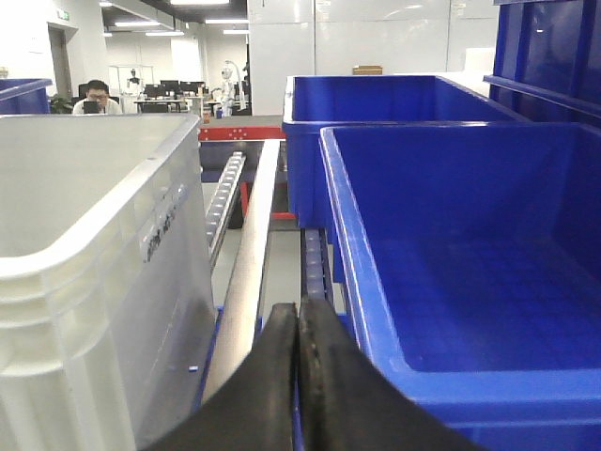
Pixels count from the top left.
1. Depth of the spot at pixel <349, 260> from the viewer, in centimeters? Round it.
Approx. 30 cm.
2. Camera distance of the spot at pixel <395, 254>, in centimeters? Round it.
Approx. 66 cm.
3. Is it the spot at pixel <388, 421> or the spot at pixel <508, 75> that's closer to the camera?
The spot at pixel <388, 421>.
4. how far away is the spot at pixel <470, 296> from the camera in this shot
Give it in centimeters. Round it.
Approx. 55 cm.
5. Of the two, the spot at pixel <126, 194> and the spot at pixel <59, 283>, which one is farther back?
The spot at pixel <126, 194>.
